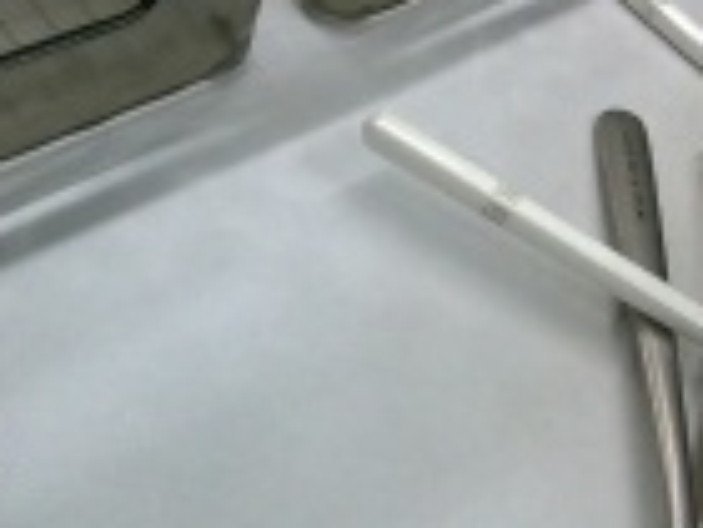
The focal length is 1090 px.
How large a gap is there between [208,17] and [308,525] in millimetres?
107

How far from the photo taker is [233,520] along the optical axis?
0.194 m

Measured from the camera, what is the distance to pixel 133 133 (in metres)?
0.238

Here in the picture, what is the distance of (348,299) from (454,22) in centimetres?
9.5

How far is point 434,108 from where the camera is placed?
10.47 inches

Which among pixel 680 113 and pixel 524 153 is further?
pixel 680 113

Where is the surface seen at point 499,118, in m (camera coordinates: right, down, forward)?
(0.036, -0.036, 0.269)

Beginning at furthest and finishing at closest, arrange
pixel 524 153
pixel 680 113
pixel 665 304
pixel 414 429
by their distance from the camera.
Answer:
pixel 680 113 > pixel 524 153 > pixel 665 304 > pixel 414 429

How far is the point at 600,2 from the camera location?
0.307 meters

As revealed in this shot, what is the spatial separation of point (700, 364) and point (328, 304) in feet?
0.269

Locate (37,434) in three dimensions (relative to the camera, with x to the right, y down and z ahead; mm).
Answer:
(-56, 31, 194)

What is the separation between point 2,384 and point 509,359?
0.333 feet

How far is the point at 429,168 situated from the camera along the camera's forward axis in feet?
0.801

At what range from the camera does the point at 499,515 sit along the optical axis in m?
0.209

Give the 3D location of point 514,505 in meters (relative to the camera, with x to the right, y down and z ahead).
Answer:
(0.031, 0.045, 0.211)

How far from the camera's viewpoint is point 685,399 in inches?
9.19

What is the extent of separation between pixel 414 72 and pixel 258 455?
0.112 metres

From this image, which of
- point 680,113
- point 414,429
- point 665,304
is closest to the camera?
point 414,429

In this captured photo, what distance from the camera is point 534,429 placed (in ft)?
0.726

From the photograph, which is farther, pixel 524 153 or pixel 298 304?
pixel 524 153

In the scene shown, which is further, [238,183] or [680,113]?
[680,113]

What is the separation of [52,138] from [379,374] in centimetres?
8.4

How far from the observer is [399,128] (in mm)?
246
